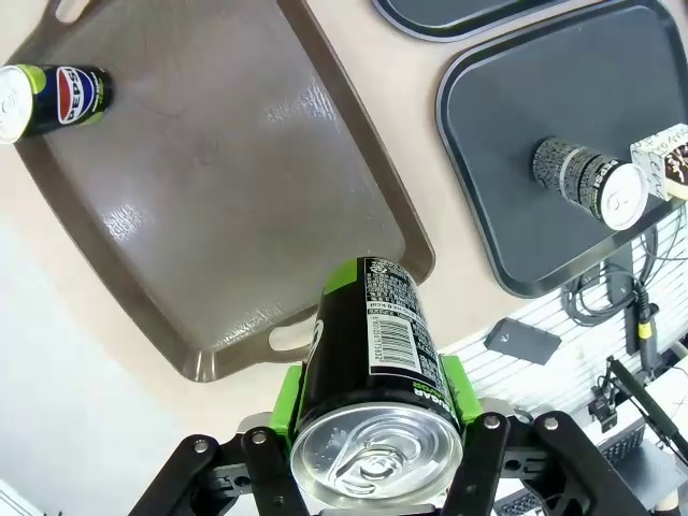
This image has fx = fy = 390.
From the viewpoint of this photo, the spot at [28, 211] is 311 mm away.
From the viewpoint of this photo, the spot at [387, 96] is 301 mm away.
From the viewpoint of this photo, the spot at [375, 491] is 106 mm away.
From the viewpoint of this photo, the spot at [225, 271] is 356 mm away.
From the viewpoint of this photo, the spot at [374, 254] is 361 mm away.
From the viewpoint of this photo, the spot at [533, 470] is 93 mm away.
